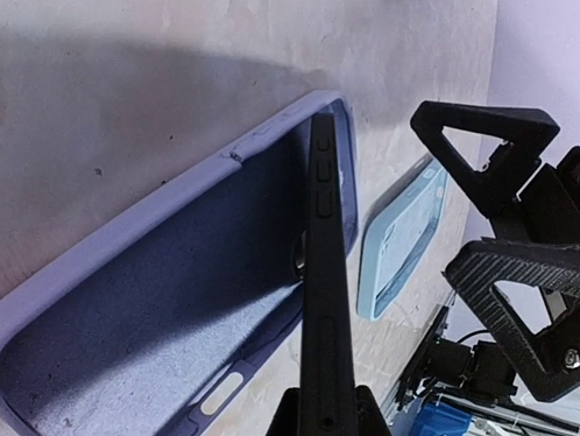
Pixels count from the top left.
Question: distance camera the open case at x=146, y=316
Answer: The camera is 0.100 meters from the open case at x=146, y=316.

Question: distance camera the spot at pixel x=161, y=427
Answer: The camera is 0.111 meters from the spot at pixel x=161, y=427.

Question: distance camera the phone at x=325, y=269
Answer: The camera is 0.084 meters from the phone at x=325, y=269.

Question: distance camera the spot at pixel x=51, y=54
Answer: The camera is 0.069 meters from the spot at pixel x=51, y=54.

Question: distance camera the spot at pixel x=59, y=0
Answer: The camera is 0.066 meters from the spot at pixel x=59, y=0.

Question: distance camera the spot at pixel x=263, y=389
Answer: The camera is 0.181 meters from the spot at pixel x=263, y=389.

